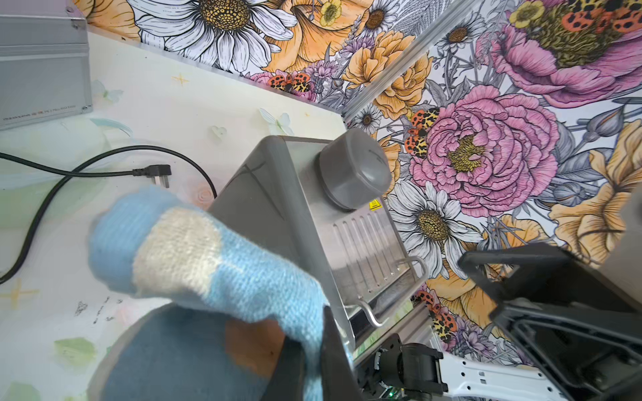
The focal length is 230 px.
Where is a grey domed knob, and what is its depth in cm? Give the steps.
Position in the image: (353, 162)
Edge pixels: (336, 139), (370, 201)
Apparent size = √((370 − 336)² + (201 − 139)²) = 71 px
Actual size ≈ 6.7 cm
Distance = focal length × actual size / apparent size = 230 × 6.7 / 71 = 21.7 cm
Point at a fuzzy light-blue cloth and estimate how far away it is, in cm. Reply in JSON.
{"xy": [161, 249], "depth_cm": 7.6}
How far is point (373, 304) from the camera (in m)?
0.216
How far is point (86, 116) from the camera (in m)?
0.368
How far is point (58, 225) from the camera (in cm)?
29.8
